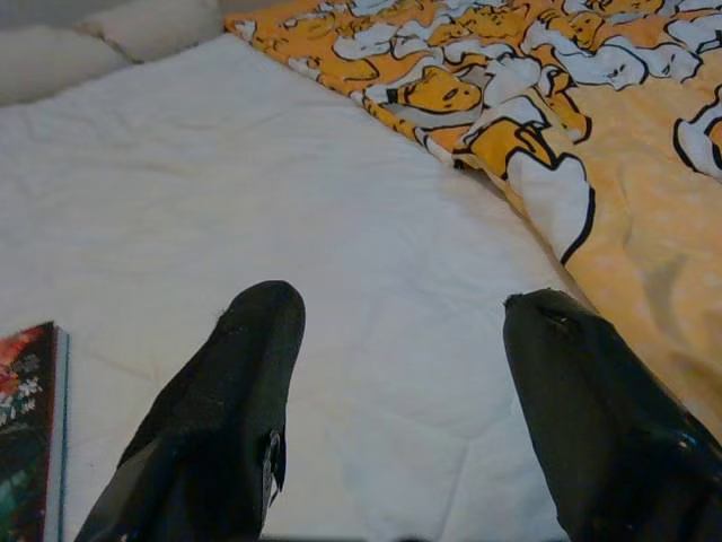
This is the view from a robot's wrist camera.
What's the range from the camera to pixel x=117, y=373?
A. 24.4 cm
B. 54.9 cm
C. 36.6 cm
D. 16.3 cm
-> C.
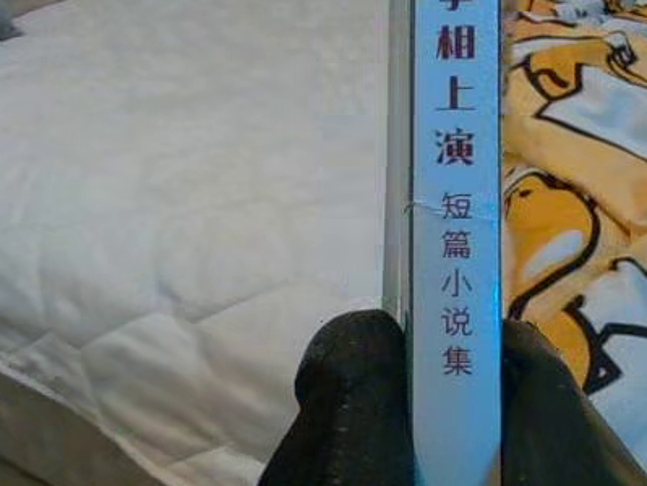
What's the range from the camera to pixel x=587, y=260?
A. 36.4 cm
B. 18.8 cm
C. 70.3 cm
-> A.
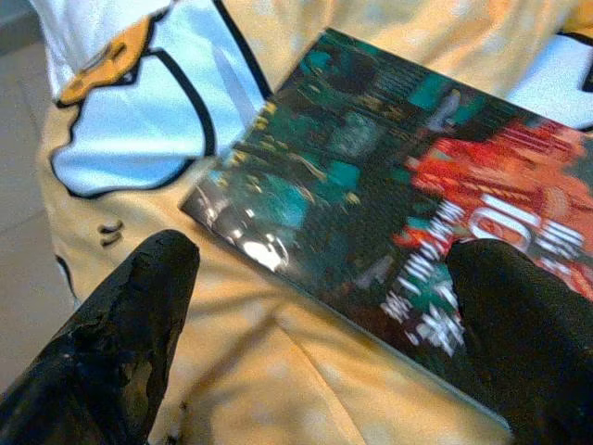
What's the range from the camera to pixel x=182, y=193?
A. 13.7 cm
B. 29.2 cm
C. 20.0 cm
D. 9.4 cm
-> C.
